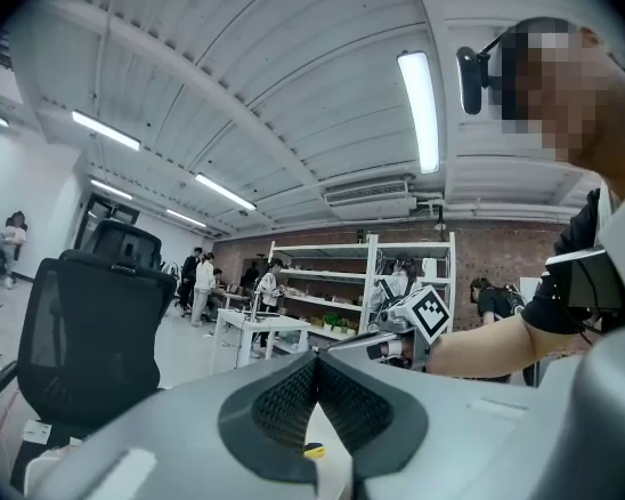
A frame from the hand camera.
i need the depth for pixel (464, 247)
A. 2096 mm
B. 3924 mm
A
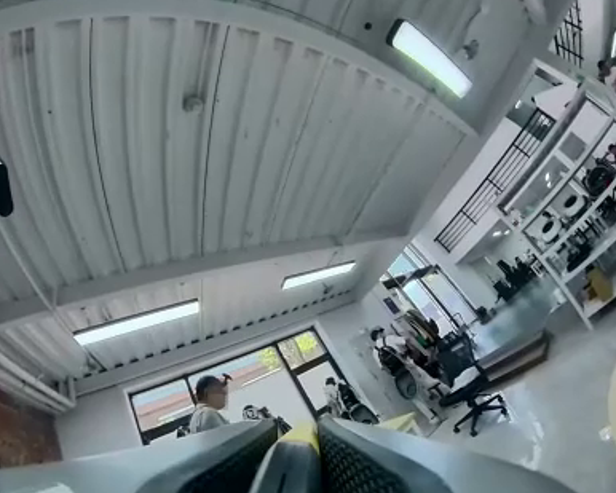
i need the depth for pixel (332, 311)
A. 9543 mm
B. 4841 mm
B
